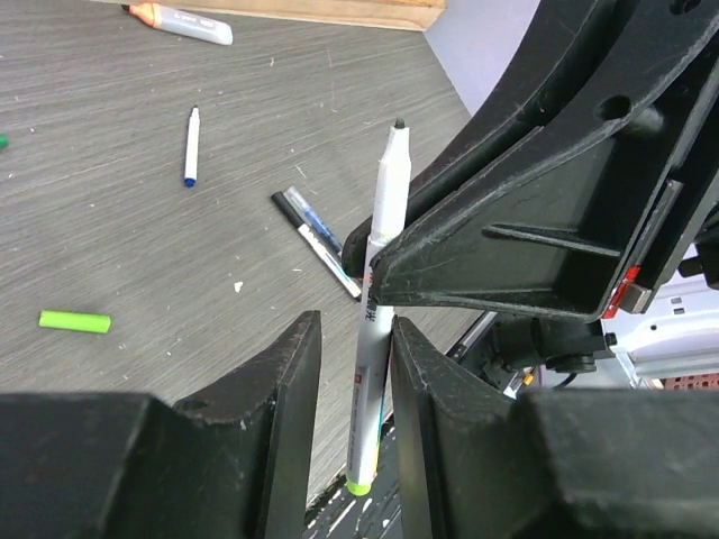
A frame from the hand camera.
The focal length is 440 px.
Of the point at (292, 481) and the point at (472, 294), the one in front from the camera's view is the point at (292, 481).
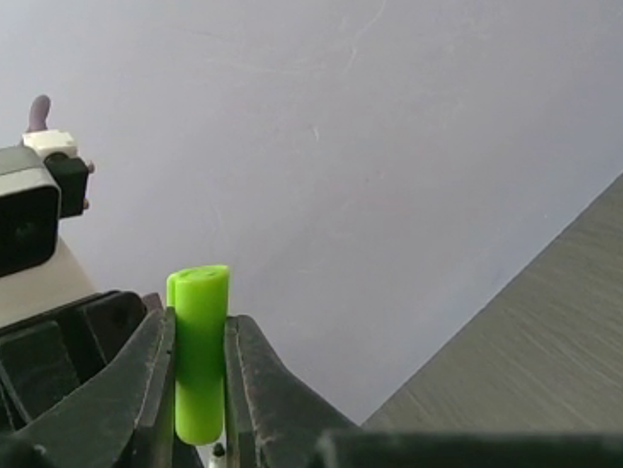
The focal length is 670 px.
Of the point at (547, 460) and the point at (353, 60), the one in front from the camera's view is the point at (547, 460).
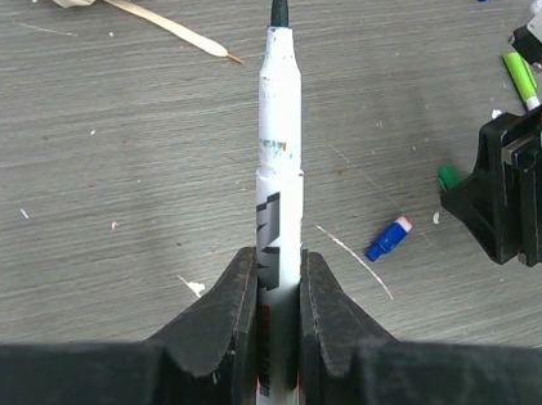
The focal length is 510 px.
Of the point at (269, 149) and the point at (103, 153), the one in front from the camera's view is the point at (269, 149).
